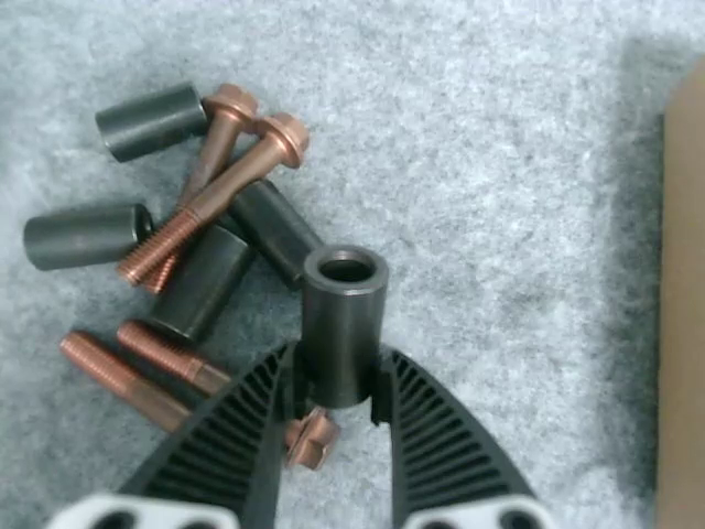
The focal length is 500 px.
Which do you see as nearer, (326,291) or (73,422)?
(326,291)

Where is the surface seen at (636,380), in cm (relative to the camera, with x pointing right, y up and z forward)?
(8.5, -3.6, 15.7)

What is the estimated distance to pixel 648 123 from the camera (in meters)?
0.186

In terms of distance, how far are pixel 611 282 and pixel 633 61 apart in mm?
93

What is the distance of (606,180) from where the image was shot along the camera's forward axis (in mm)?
178

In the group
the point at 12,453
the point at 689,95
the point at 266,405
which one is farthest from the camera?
the point at 689,95

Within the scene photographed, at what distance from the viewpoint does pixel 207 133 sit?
0.545 feet

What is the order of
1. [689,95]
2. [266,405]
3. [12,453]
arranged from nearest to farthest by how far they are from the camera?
1. [266,405]
2. [12,453]
3. [689,95]

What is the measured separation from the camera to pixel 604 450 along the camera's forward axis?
151 millimetres

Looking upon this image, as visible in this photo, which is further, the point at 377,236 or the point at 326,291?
the point at 377,236

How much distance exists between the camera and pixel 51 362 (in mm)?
152

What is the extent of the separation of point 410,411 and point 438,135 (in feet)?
0.362

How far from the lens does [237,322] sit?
6.18 inches

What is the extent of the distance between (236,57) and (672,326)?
17.5 cm

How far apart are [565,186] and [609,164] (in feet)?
0.064

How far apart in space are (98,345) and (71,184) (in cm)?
5.8

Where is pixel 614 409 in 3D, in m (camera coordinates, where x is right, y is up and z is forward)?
(0.077, -0.045, 0.154)

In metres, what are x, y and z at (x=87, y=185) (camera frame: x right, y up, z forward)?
(-0.094, 0.027, 0.168)

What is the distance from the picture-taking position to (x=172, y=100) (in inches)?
6.39

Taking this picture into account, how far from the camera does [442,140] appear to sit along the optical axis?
0.180 m

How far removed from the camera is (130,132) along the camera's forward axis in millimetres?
159

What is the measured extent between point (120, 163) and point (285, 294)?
0.243 feet
